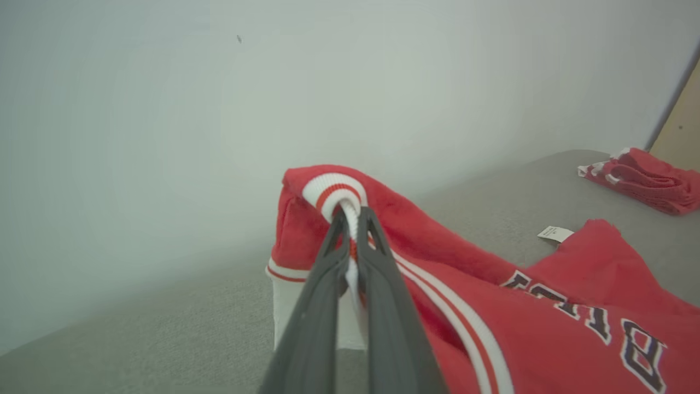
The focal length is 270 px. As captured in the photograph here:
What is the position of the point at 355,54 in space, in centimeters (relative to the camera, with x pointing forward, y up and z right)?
(41.7, 24.4, 0.9)

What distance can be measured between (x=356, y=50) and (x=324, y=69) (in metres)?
0.062

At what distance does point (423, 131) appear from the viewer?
21.20 inches

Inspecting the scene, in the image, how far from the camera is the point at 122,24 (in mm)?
291

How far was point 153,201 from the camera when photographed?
1.282ft

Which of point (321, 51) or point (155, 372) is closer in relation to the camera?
point (155, 372)

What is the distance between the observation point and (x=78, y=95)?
0.301 metres

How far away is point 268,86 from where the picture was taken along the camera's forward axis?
38.6cm

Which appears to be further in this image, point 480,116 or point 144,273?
point 480,116

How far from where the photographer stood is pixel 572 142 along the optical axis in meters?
0.779

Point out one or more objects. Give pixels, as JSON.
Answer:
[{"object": "garment", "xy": [546, 323]}]

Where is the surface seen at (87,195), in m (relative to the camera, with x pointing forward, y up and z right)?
(0.351, 0.018, -0.364)

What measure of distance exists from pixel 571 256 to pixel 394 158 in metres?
0.332

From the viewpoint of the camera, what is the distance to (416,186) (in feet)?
1.972

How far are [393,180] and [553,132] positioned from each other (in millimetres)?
519

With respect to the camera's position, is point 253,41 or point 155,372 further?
point 253,41

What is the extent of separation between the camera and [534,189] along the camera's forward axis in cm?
47.4

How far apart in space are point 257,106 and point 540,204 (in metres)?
0.475
